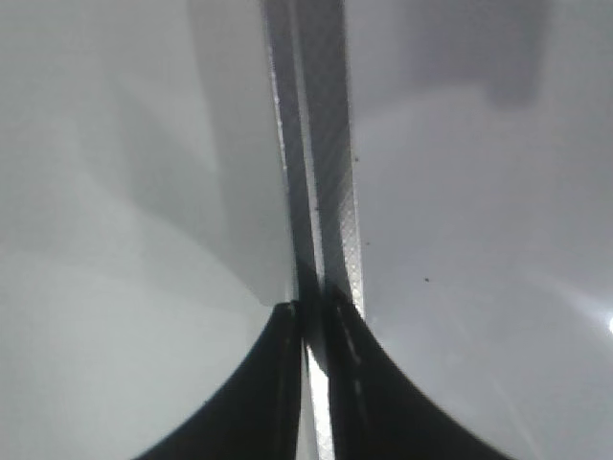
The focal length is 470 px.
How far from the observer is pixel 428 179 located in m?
0.133

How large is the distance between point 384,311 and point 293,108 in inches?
2.67

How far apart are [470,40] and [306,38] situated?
0.042m

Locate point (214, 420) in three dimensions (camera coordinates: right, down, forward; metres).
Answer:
(-0.014, 0.031, 0.070)

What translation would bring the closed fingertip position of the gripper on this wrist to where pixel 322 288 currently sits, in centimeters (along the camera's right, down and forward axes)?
(0.2, -1.0, 1.9)

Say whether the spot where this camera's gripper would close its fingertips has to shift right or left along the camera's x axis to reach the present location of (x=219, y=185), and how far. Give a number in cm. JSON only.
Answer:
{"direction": "left", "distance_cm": 2.6}

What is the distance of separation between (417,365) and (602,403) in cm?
7.3

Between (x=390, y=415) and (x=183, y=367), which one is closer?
(x=390, y=415)

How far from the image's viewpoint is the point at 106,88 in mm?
115

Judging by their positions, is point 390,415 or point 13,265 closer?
point 390,415

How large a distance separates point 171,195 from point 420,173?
0.224 ft

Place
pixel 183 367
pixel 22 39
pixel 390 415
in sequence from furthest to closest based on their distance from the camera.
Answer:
pixel 183 367, pixel 22 39, pixel 390 415

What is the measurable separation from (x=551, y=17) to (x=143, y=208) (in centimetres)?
11.4

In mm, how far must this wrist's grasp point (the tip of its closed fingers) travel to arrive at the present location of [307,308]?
20

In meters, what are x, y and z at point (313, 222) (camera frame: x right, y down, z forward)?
(0.002, 0.002, 0.134)

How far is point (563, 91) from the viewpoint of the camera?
0.126 m

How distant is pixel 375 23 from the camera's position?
0.115 metres

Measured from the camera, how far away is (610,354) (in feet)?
0.519

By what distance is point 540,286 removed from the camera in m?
0.148

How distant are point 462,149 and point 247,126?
0.059 m

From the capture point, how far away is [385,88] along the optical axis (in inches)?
4.83

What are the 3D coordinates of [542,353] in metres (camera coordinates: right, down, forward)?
(0.078, 0.046, 0.158)

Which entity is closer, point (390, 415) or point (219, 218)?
point (390, 415)

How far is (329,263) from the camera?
5.42 inches

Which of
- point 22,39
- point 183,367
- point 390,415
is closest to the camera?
point 390,415

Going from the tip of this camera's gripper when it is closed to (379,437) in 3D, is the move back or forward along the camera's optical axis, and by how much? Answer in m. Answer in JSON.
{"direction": "back", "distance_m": 0.055}

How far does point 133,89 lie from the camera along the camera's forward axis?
0.378ft
